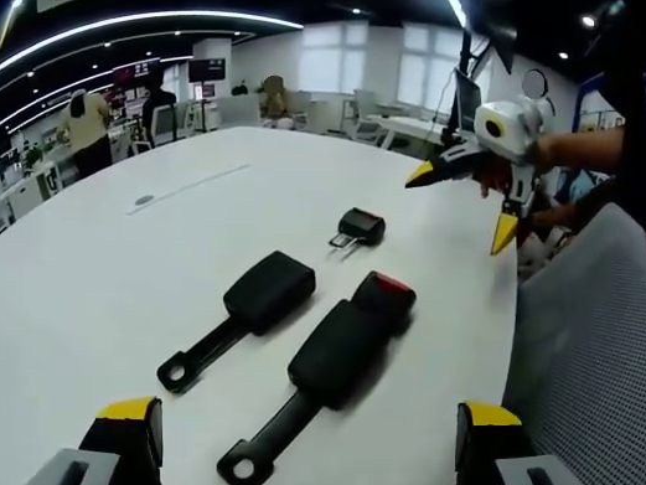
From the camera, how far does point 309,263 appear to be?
0.289 m

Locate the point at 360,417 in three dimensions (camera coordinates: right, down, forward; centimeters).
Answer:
(2.8, 11.9, 15.1)

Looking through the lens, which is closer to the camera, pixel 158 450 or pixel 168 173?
pixel 158 450

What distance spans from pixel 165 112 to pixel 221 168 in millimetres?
2760

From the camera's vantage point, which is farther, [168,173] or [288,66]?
[288,66]

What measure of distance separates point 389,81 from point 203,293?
4.175 metres

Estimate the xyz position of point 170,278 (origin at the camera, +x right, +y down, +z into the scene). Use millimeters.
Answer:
(-168, 36, 253)

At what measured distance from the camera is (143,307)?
0.215 m

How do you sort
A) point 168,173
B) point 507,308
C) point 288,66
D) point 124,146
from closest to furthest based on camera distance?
1. point 507,308
2. point 168,173
3. point 124,146
4. point 288,66

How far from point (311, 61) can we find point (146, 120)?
2749mm

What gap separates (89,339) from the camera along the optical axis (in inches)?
6.69

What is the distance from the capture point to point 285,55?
146.45 inches

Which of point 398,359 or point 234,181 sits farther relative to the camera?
point 234,181

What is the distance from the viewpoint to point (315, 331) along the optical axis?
0.180m

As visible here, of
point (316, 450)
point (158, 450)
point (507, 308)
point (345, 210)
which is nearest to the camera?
point (158, 450)

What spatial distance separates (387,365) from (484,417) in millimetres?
121

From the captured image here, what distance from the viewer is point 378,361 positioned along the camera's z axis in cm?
19.1

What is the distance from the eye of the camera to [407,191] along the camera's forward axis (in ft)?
1.641

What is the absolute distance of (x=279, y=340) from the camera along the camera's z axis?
0.202m

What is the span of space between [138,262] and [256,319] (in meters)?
0.203

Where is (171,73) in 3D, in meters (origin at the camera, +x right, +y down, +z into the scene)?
(-2.896, -3.547, 3.838)

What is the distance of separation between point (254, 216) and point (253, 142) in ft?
1.795

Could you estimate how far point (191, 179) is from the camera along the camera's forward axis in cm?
51.2
